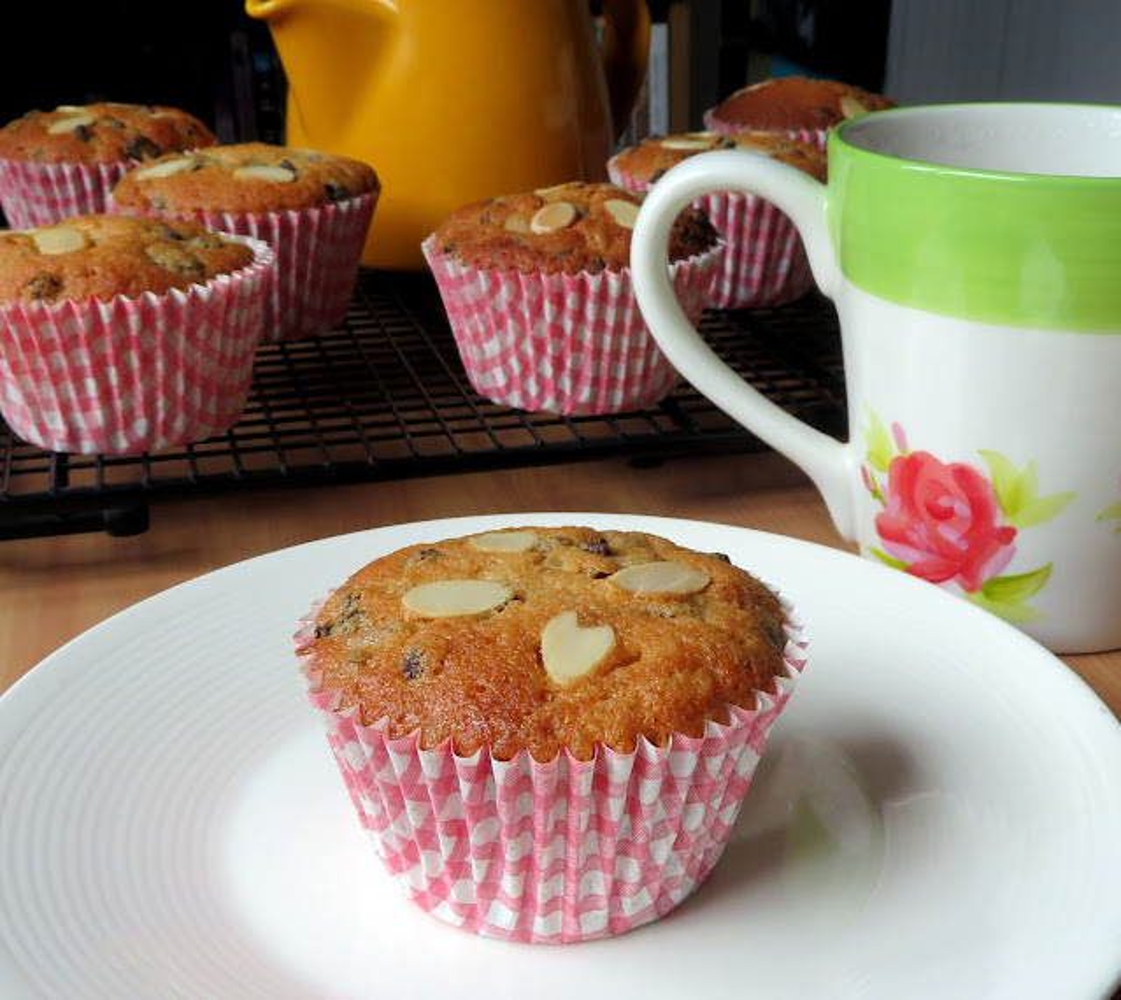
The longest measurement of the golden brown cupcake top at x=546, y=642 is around 0.071 m.
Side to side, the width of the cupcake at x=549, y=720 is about 0.065 m.
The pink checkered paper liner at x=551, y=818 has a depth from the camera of 0.283 m.
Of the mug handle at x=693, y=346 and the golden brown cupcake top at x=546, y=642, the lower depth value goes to the golden brown cupcake top.
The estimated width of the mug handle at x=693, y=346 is 0.036 m.
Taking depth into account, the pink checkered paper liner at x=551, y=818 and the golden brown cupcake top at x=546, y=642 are 0.025 m apart.
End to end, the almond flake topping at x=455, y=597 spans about 0.017 m.
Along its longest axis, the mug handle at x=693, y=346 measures 0.078 m.
